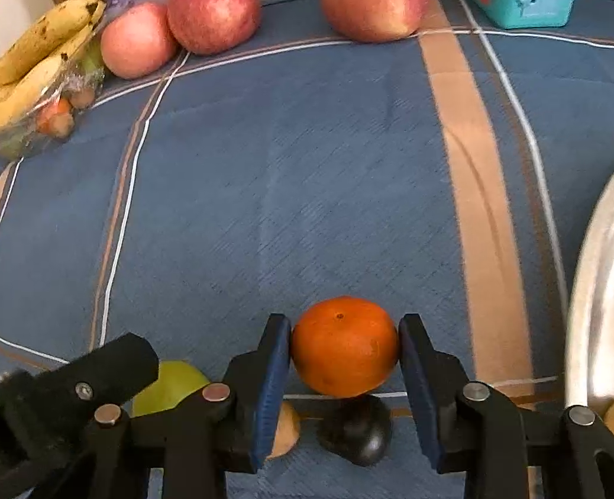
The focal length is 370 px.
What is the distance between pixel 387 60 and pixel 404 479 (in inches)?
8.96

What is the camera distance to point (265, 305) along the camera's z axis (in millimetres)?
163

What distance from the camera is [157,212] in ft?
0.66

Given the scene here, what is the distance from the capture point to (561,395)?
4.48 inches

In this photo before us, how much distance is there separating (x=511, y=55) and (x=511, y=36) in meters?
0.03

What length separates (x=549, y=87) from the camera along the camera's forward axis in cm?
16.4

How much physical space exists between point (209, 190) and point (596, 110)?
0.23 metres

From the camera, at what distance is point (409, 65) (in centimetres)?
19.6

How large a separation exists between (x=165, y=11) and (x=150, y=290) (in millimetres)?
235

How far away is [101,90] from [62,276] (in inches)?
7.44

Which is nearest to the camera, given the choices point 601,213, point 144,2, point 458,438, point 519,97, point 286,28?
point 458,438

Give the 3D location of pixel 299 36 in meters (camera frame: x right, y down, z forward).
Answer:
(-0.009, -0.159, 0.238)

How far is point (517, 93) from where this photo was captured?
0.546 ft

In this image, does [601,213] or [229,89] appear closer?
[601,213]

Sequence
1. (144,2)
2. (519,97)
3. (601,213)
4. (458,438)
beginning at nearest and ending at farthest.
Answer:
(458,438) → (601,213) → (519,97) → (144,2)

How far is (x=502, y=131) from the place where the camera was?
159 millimetres

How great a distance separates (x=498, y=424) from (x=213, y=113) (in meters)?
0.23

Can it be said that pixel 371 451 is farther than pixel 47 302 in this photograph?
No

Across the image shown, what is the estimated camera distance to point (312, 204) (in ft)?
0.57

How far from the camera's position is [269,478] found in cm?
13.3

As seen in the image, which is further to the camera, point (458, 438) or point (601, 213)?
point (601, 213)

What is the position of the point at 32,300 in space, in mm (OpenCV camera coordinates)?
(-202, 40, 208)

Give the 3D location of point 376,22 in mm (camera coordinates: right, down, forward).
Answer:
(41, -143, 193)
